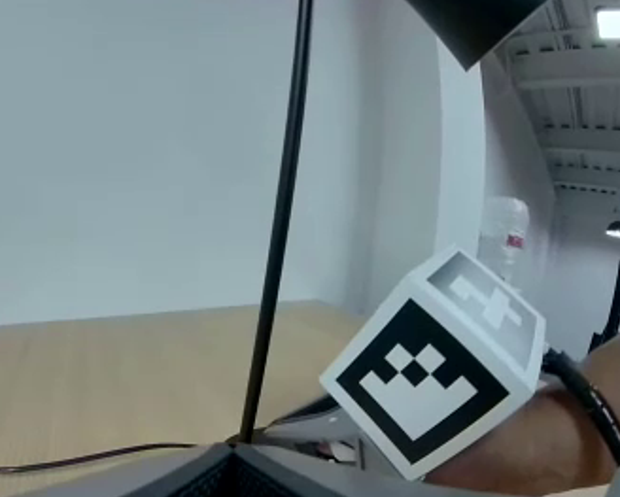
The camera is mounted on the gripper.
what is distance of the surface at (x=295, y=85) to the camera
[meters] 0.188 meters
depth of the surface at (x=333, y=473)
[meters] 0.074 meters
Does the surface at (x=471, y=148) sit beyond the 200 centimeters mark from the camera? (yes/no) no
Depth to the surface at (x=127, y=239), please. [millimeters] 564 millimeters
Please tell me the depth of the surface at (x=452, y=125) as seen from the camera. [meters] 1.048 meters
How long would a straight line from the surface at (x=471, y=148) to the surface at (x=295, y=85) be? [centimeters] 123.9 centimeters
